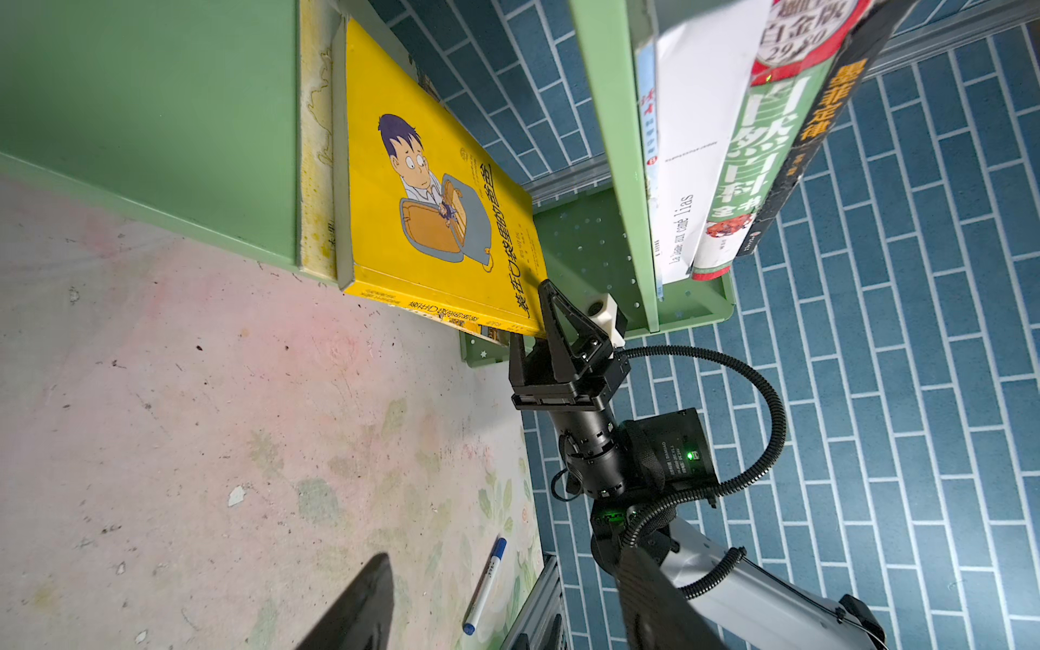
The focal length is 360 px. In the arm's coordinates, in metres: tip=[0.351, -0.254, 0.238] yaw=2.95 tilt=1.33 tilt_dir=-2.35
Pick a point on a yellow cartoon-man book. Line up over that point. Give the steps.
Yellow cartoon-man book: pixel (439, 186)
Spot straight below the gripper: (69, 565)
Offset right in the image ≈ 0.036 m
Offset up in the image ≈ 0.202 m
Image right, in the arm's axes = (cos(yaw), sin(yaw)) = (cos(2.95), sin(2.95)) = (-0.982, 0.190)
Image up, in the arm's axes = (-sin(yaw), cos(yaw)) = (-0.190, -0.982)
Move = offset right × image right + offset up × image up = 0.036 × (-0.982, 0.190) + 0.202 × (-0.190, -0.982) = (-0.074, -0.192) m
Target = tip + move = (0.351, -0.254) + (-0.074, -0.192) = (0.277, -0.446) m
Length of the move = √((-0.074)² + (-0.192)²) = 0.206 m
Lined up before moving (within 0.02 m)? 0.206 ≥ 0.02, so no
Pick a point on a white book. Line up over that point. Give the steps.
White book: pixel (687, 168)
Spot straight below the gripper: (69, 565)
Offset right in the image ≈ 0.024 m
Offset up in the image ≈ 0.132 m
Image right, in the arm's axes = (cos(yaw), sin(yaw)) = (cos(2.95), sin(2.95)) = (-0.982, 0.190)
Image up, in the arm's axes = (-sin(yaw), cos(yaw)) = (-0.190, -0.982)
Move = offset right × image right + offset up × image up = 0.024 × (-0.982, 0.190) + 0.132 × (-0.190, -0.982) = (-0.049, -0.125) m
Target = tip + move = (0.351, -0.254) + (-0.049, -0.125) = (0.302, -0.379) m
Length of the move = √((-0.049)² + (-0.125)²) = 0.134 m
Lined up before moving (within 0.02 m)? 0.134 ≥ 0.02, so no
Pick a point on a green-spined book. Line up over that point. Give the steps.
Green-spined book: pixel (748, 168)
Spot straight below the gripper: (69, 565)
Offset right in the image ≈ 0.046 m
Offset up in the image ≈ 0.145 m
Image right, in the arm's axes = (cos(yaw), sin(yaw)) = (cos(2.95), sin(2.95)) = (-0.982, 0.190)
Image up, in the arm's axes = (-sin(yaw), cos(yaw)) = (-0.190, -0.982)
Move = offset right × image right + offset up × image up = 0.046 × (-0.982, 0.190) + 0.145 × (-0.190, -0.982) = (-0.073, -0.134) m
Target = tip + move = (0.351, -0.254) + (-0.073, -0.134) = (0.278, -0.388) m
Length of the move = √((-0.073)² + (-0.134)²) = 0.153 m
Lined up before moving (within 0.02 m)? 0.153 ≥ 0.02, so no
